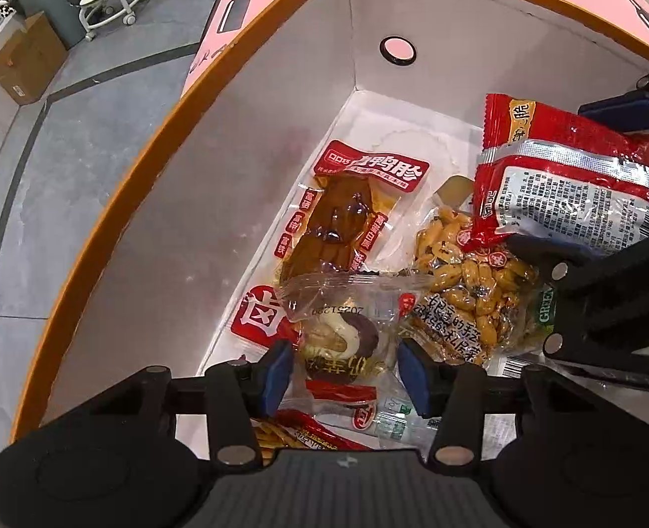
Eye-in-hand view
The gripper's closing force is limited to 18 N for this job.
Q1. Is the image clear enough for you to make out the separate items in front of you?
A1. Yes, the scene is evenly lit and mostly sharp, with some glare on the shiny plastic.

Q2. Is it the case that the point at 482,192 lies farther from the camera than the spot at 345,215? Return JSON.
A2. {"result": false}

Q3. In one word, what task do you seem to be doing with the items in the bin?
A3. Picking

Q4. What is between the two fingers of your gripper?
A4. A clear snack packet

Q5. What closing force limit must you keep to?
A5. The closing force limit is 18 N.

